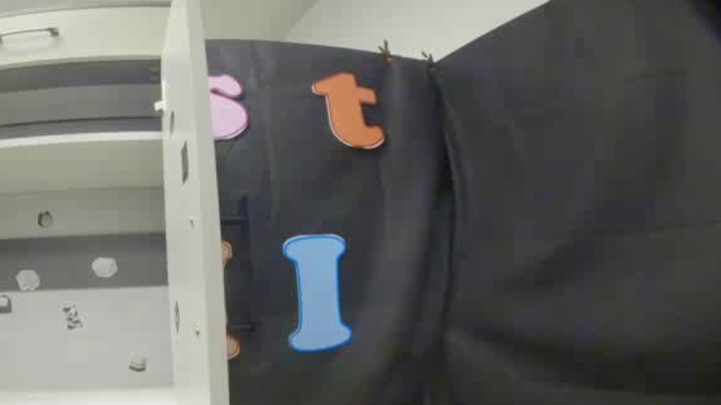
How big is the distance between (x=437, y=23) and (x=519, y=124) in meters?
0.615

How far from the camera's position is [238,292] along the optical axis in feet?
2.870

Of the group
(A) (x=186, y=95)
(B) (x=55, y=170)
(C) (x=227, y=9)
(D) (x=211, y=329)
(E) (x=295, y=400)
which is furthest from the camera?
(C) (x=227, y=9)

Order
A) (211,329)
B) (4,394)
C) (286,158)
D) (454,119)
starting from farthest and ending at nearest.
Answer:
(454,119)
(286,158)
(4,394)
(211,329)

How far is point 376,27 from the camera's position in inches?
66.95

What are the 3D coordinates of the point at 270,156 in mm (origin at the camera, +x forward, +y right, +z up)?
(1011, -222, 134)

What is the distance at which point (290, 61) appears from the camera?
1.150 m

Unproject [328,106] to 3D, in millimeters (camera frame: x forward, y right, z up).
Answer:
(1134, -73, 305)

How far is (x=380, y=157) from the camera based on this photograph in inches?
45.83

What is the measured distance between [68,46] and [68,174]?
0.275 metres

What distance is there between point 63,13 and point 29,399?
0.774 metres

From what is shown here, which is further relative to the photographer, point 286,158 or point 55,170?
point 286,158

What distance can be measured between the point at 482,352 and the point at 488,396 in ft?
0.448

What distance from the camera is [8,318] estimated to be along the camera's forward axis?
52.5 cm

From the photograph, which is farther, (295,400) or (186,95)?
(295,400)

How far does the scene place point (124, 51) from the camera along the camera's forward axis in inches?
21.59

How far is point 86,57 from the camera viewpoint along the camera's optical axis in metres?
0.515

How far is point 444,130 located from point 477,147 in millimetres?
143

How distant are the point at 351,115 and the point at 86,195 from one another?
2.458 feet

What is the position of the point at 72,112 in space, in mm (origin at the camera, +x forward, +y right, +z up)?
(650, -542, 239)

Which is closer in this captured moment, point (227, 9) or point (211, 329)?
point (211, 329)

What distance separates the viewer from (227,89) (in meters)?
1.024

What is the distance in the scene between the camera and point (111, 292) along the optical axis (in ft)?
2.147
